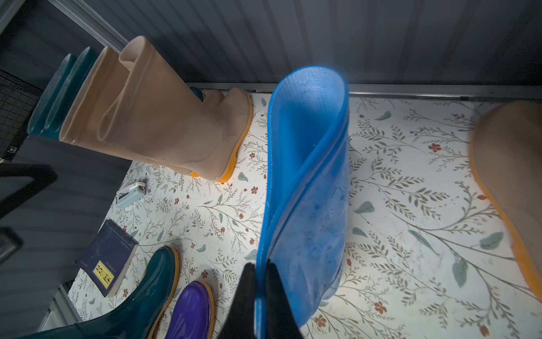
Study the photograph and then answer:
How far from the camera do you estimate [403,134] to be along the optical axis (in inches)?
13.15

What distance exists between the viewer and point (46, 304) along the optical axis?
60.0 cm

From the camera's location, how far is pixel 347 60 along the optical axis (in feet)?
1.24

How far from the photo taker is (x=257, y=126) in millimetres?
477

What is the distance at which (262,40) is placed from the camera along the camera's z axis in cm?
40.9

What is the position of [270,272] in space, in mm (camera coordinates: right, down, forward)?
(3, 44, 84)

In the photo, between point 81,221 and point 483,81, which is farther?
point 81,221

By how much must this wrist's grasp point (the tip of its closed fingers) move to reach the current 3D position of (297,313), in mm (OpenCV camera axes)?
(24, 46, 39)

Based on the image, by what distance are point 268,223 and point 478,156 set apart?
350 millimetres

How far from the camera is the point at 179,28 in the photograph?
0.47 m

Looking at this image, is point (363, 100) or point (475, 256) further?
point (363, 100)

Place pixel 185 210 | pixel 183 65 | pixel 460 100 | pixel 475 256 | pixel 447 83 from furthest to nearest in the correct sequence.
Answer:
pixel 183 65 → pixel 185 210 → pixel 447 83 → pixel 460 100 → pixel 475 256

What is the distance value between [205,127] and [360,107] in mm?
308

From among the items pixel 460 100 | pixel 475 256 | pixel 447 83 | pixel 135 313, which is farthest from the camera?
pixel 135 313

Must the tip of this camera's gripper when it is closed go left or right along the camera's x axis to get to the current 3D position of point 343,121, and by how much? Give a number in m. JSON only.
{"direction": "right", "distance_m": 0.044}

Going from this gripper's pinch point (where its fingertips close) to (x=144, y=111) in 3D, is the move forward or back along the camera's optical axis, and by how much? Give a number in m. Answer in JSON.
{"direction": "forward", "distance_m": 0.167}

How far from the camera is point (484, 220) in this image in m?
0.26

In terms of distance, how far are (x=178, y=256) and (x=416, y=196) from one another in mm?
495

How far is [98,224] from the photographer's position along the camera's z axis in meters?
0.67

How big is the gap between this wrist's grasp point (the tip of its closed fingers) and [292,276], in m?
0.03

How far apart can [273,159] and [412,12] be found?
0.33 m

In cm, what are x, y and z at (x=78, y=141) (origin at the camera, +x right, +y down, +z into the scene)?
(-28.8, -3.6, 29.6)

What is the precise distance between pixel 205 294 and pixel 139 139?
288mm

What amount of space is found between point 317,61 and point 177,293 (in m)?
0.56

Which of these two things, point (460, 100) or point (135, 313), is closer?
point (460, 100)

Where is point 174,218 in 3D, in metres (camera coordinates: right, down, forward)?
(-0.231, 0.127, 0.498)

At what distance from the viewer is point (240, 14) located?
37.2 centimetres
